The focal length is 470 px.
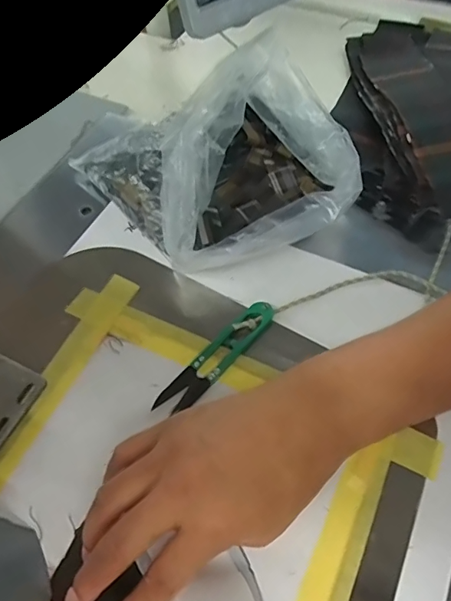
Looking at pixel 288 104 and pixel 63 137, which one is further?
pixel 63 137

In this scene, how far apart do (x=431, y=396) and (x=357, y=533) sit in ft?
0.289

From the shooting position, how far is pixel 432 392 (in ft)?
0.849

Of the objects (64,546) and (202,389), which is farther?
(202,389)

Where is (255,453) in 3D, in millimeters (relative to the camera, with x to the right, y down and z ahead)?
(15, 78, 242)

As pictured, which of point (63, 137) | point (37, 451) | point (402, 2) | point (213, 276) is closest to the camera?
point (37, 451)

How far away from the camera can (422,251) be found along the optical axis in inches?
15.56

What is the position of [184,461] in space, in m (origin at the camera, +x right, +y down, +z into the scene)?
(-0.021, 0.081, 0.238)

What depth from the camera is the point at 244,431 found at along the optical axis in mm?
246

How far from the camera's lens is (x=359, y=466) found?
0.285 metres

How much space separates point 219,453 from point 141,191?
227 mm

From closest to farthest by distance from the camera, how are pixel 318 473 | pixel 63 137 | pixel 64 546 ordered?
pixel 318 473 → pixel 64 546 → pixel 63 137

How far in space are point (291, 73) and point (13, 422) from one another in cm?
31.2

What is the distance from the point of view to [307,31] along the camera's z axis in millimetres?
578

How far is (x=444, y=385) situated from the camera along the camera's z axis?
26.1cm

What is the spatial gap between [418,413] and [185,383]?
14.6cm

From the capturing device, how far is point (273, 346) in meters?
0.334

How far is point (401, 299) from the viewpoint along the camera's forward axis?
1.154 ft

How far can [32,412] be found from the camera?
31.7 cm

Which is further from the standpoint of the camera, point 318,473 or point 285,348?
point 285,348

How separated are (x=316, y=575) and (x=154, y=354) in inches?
6.62

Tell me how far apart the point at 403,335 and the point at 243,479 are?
0.114 metres

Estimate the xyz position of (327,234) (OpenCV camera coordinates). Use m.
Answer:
(0.089, -0.058, 0.418)
